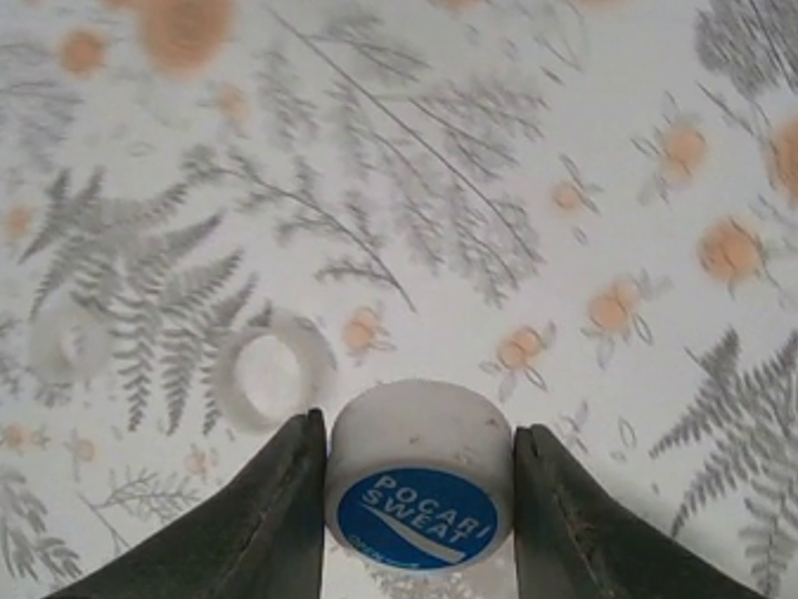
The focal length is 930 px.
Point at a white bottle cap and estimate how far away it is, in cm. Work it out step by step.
Location: (420, 451)
Opposite edges: (419, 382), (419, 569)
Apparent span = 569 - 382 = 187 px
Physical span ≈ 2.9 cm
Depth = focal length · physical span / apparent span = 930 · 2.9 / 187 = 14.4 cm
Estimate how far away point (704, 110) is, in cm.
30.6
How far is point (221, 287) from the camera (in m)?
0.38
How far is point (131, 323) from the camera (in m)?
0.39
